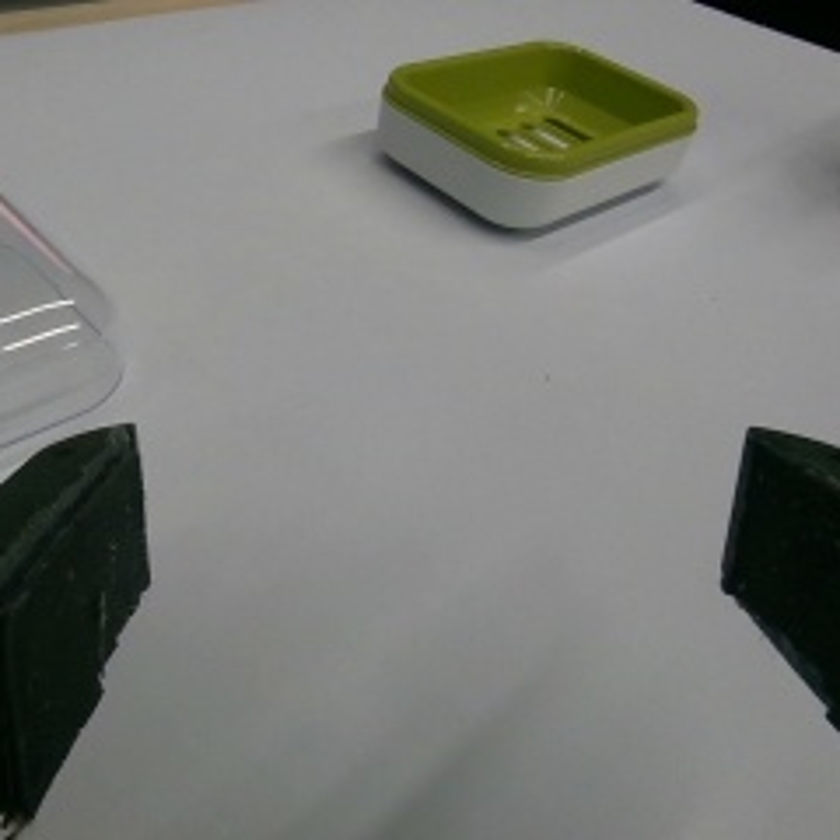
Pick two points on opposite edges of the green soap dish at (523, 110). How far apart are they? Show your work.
Actual size ≈ 13.6 cm
Opposite edges: (379, 134), (691, 134)
Size in the image = 691 − 379 = 312 px
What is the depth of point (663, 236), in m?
0.330
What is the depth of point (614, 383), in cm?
25.5
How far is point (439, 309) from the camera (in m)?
0.269
